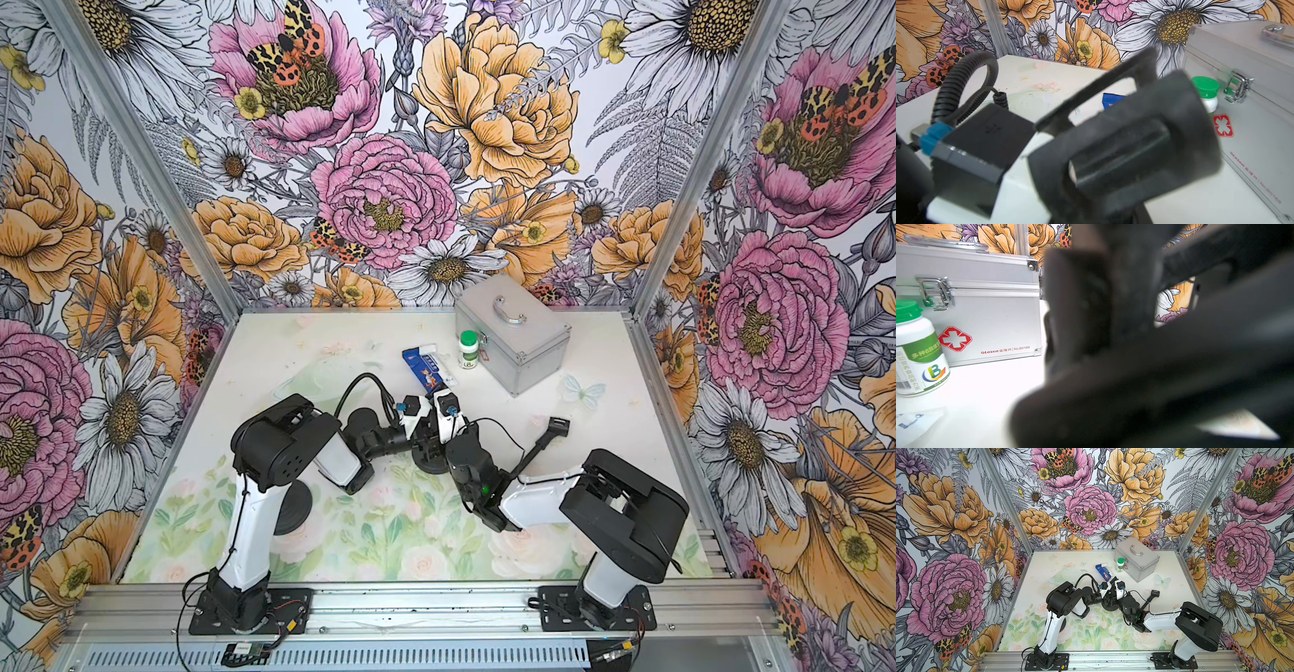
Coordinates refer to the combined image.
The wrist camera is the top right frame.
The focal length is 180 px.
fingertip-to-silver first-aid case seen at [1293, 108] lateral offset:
199 mm right
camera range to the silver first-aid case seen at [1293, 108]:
186 mm
